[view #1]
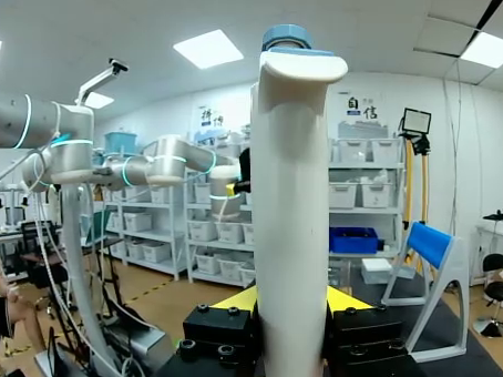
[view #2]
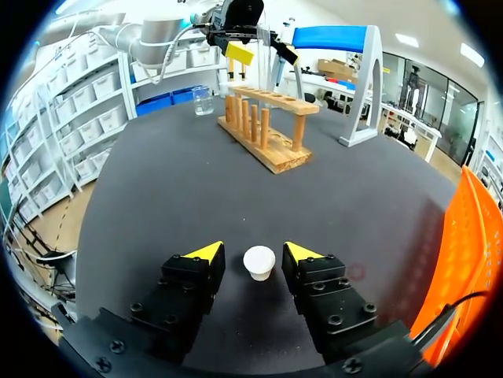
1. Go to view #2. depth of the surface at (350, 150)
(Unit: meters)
0.27 m
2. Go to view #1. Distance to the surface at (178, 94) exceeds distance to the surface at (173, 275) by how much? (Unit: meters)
0.58 m
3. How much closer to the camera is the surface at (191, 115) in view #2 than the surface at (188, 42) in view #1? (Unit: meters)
1.57 m
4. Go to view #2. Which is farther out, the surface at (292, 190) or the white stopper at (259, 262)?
The surface at (292, 190)
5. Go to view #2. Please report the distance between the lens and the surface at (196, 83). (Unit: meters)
1.93 m
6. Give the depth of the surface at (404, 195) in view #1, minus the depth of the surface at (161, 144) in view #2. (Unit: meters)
1.41 m
